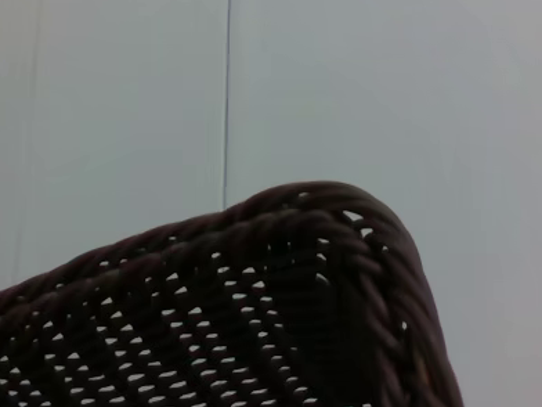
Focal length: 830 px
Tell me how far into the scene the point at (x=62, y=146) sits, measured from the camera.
995 mm
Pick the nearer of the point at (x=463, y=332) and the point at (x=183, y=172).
the point at (x=463, y=332)
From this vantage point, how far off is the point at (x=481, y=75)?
644 mm
